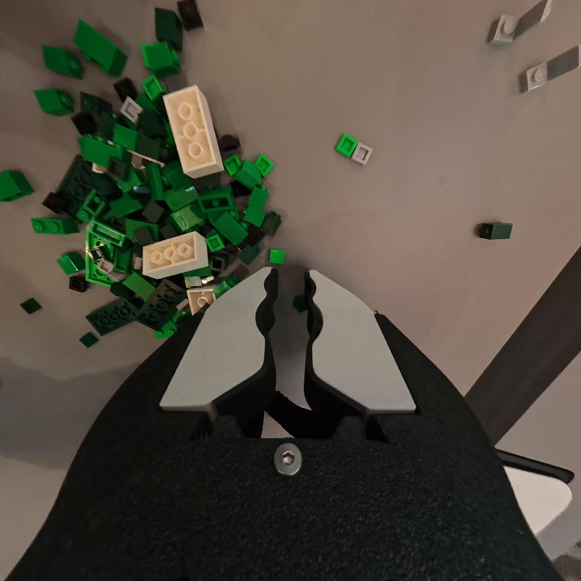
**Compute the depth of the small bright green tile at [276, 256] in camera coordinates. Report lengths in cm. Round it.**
14 centimeters

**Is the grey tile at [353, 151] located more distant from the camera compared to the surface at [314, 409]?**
Yes

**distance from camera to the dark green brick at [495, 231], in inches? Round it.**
5 inches

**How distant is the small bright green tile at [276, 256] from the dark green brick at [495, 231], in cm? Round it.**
12 centimeters

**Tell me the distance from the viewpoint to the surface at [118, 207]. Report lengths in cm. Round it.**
12 centimeters

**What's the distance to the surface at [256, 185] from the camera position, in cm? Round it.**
13 centimeters

